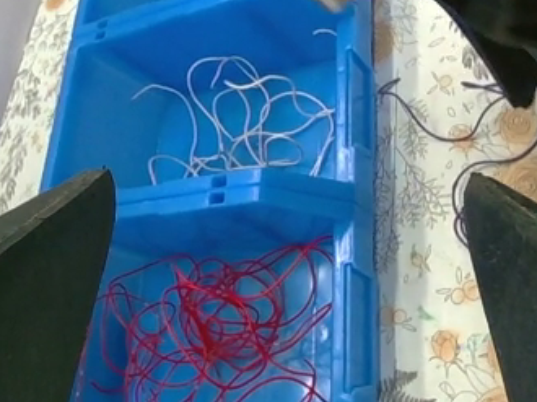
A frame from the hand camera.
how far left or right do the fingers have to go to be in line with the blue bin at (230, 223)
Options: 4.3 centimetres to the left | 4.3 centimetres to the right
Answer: 4.3 centimetres to the left
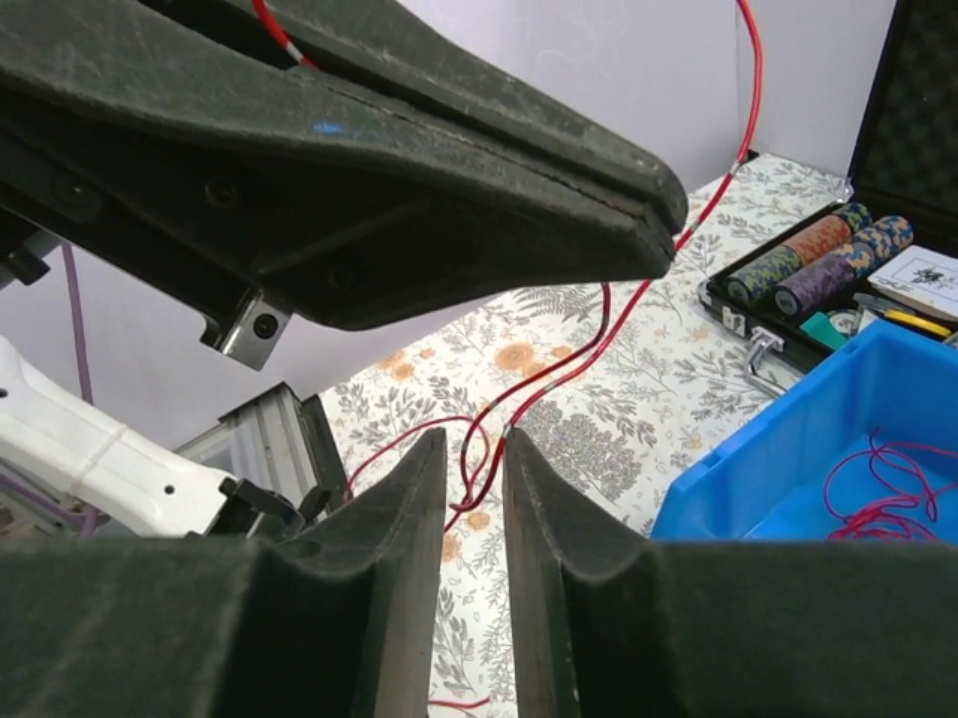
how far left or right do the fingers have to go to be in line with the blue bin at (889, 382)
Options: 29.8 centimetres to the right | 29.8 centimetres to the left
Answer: 29.8 centimetres to the right
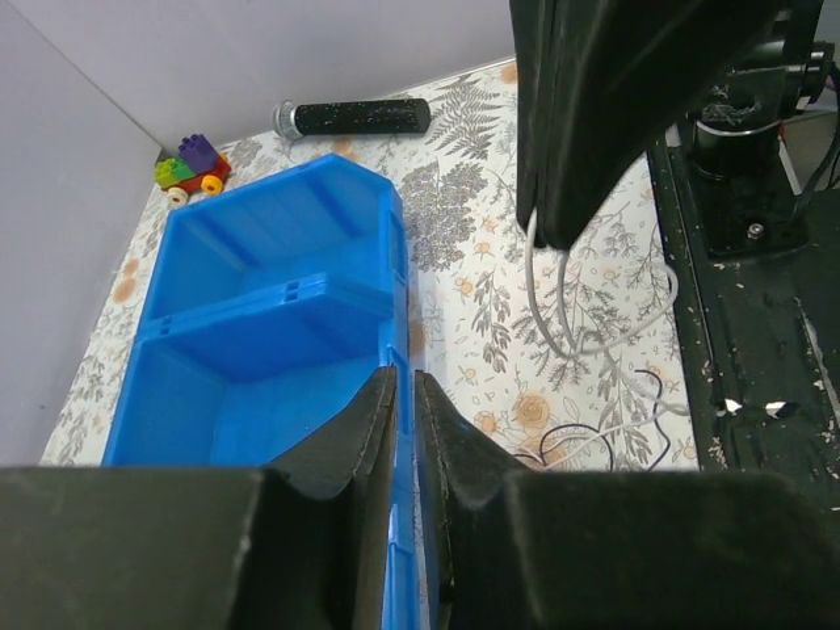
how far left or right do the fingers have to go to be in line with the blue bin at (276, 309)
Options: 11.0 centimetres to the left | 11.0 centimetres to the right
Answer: 11.0 centimetres to the left
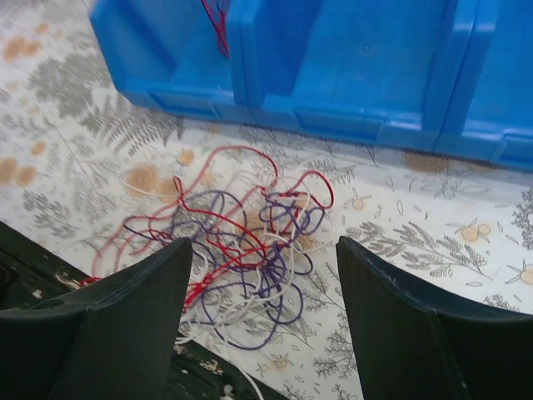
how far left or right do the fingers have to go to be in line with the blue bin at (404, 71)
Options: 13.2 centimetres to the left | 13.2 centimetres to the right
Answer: 13.2 centimetres to the right
